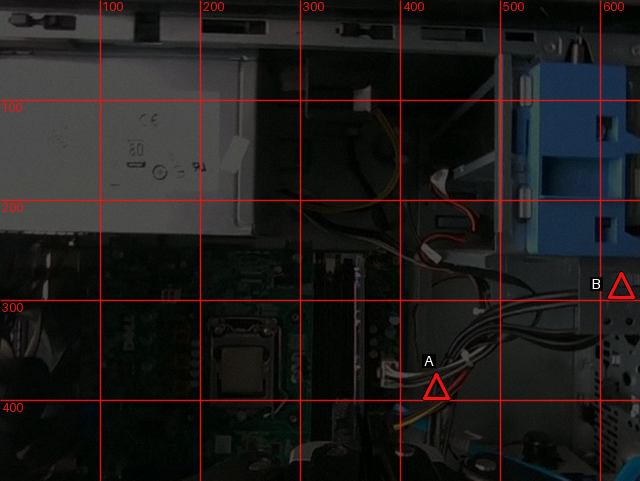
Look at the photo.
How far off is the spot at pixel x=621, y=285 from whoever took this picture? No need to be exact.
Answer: About 8 in.
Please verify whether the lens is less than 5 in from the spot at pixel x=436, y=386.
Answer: No.
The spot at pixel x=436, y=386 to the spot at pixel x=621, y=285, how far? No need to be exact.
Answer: About 5 in.
